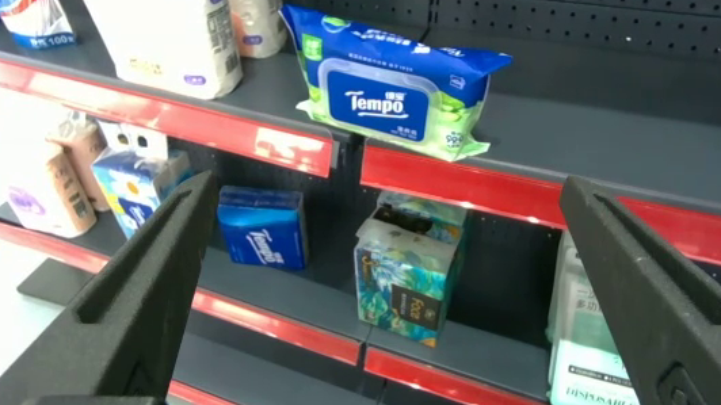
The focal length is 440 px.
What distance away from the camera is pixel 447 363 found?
24.90 inches

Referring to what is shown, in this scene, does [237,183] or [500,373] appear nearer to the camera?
[500,373]

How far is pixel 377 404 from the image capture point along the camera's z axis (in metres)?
0.82

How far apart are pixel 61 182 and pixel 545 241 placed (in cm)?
82.5

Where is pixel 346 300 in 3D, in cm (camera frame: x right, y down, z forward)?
(-2.3, 15.4, 69.5)

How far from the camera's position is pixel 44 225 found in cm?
76.9

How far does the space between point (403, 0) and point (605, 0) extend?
0.789 ft

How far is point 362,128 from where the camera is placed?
0.40 m

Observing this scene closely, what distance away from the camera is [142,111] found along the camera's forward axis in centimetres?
47.7

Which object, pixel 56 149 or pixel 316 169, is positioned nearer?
pixel 316 169

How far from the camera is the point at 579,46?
0.55m

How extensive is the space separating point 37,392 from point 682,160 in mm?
474

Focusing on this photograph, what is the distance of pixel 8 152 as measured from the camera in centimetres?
68.7

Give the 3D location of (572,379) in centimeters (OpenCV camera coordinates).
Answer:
(28.1, 23.6, 58.4)

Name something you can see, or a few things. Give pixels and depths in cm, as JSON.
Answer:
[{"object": "blue box", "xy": [260, 225], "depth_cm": 66.9}, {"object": "teal box", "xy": [407, 270], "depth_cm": 55.6}]

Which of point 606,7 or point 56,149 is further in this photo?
point 56,149

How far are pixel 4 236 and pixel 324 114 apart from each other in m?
0.78

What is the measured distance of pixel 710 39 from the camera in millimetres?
512
